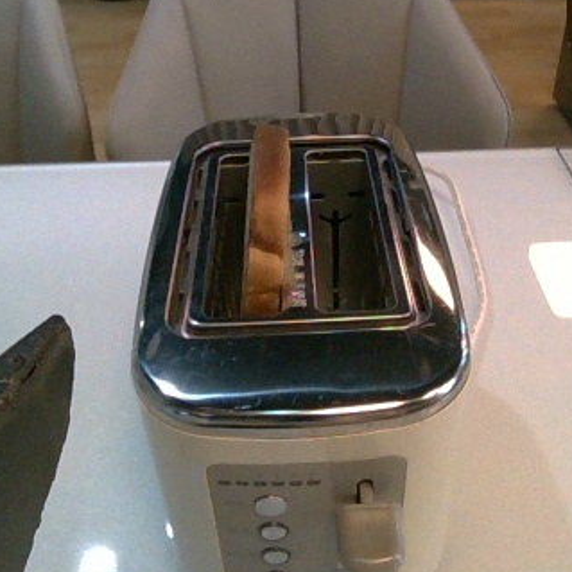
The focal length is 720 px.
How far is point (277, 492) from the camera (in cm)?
29.9
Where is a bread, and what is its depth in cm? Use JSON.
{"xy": [268, 178], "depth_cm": 35.0}
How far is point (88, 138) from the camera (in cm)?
90.7
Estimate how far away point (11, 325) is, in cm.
59.0
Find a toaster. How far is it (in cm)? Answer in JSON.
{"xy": [300, 418], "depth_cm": 28.1}
